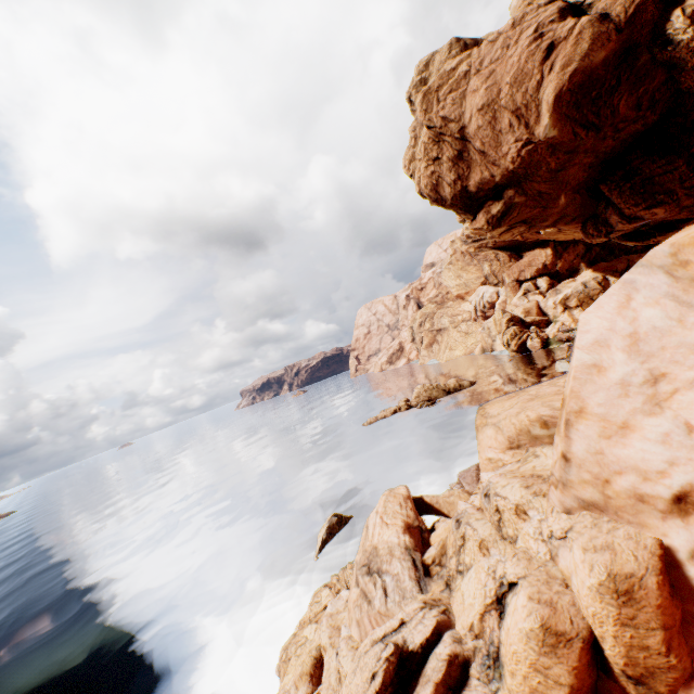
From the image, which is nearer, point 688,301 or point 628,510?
point 688,301

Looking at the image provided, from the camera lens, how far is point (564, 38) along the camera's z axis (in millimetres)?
23922

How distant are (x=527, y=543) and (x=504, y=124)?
31.7 metres

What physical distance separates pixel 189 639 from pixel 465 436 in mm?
24369

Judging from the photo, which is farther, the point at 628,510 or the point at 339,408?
the point at 339,408

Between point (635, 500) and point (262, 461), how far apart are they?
52.1 meters

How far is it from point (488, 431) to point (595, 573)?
16.3ft

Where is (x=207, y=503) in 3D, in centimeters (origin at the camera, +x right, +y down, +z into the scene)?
(-1653, 1858, 4116)

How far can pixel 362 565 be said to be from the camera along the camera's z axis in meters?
10.1

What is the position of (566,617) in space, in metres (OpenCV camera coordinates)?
(3.57, 4.40, 5.65)

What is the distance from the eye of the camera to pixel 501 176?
30.7 meters

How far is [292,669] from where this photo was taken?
1092cm

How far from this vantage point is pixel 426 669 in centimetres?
674

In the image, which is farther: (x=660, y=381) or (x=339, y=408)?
(x=339, y=408)

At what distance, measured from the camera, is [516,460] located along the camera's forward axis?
30.6 feet

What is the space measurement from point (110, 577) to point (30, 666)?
917 centimetres

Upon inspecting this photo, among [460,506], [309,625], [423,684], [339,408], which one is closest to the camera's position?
[423,684]

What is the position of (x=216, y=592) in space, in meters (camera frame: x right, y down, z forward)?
(-8.09, 15.21, 21.48)

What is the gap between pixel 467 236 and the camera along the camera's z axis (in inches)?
3110

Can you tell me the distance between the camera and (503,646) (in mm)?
6445

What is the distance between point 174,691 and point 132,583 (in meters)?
15.7

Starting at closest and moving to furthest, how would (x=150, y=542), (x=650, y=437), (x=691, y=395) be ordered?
1. (x=691, y=395)
2. (x=650, y=437)
3. (x=150, y=542)

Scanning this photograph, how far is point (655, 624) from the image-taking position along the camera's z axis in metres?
4.87
